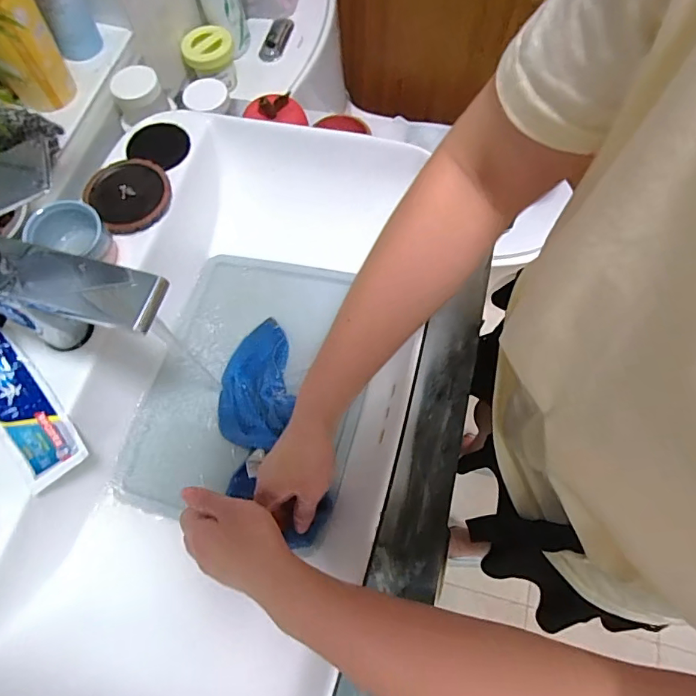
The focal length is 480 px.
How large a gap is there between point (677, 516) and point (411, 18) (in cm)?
123.1

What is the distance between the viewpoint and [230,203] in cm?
61.3

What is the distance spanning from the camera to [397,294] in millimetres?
341

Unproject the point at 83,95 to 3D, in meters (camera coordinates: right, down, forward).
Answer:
(-0.341, -0.325, 0.614)

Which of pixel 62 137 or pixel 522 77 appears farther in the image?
pixel 62 137

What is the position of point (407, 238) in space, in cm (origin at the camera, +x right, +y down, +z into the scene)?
(4.1, -7.6, 33.0)

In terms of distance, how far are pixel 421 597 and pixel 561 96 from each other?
40.6 cm

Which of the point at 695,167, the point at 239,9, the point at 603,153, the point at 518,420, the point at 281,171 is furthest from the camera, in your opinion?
the point at 239,9

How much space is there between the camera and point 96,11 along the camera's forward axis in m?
0.649

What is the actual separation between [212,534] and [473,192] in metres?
0.313

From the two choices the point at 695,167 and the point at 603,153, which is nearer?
the point at 695,167

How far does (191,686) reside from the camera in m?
0.401

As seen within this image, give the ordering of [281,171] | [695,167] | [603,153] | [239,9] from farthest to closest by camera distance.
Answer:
[239,9]
[281,171]
[603,153]
[695,167]

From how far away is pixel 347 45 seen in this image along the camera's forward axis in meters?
1.132

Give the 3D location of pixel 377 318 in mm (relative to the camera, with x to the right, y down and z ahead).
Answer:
(21, -21, 347)

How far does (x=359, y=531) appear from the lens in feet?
1.469

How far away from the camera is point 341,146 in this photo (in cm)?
55.0

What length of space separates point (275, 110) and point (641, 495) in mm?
579

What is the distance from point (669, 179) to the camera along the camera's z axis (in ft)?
0.655

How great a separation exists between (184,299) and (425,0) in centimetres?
93.8

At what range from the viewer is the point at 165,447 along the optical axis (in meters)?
0.516

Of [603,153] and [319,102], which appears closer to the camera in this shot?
[603,153]

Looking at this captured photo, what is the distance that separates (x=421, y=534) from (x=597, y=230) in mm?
336
